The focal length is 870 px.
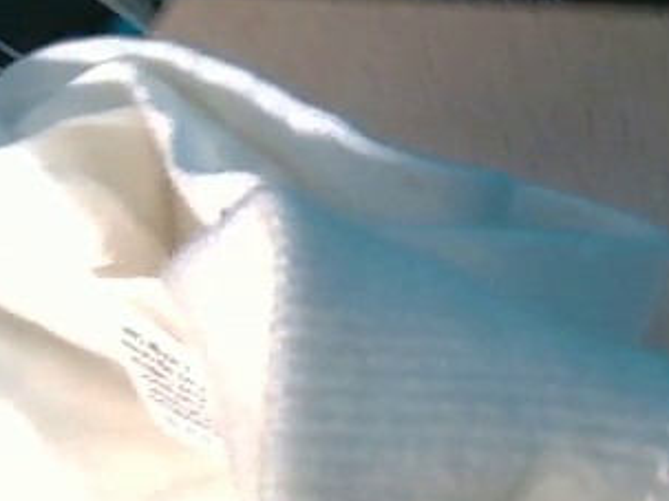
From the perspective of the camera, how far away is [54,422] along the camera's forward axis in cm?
15.3

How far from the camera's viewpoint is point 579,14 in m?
0.429

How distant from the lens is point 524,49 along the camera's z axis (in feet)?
1.454

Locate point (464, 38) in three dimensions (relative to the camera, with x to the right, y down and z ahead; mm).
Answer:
(73, -118, 476)

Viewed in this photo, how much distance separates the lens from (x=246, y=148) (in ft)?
0.400

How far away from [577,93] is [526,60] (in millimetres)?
42

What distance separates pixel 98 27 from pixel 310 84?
29.6 centimetres

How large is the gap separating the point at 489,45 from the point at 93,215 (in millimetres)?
368

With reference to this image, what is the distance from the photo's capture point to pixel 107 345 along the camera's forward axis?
5.54 inches

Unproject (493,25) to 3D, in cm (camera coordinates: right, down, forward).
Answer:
(8.7, -12.4, 46.6)

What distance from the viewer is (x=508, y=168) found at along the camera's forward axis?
1.363ft

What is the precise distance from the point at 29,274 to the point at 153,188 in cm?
2.9

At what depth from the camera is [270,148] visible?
4.77 inches

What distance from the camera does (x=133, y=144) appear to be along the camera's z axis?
130mm

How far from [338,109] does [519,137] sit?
0.135 meters

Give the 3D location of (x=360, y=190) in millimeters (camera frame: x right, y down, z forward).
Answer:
(4, -8, 110)

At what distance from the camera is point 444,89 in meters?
0.468
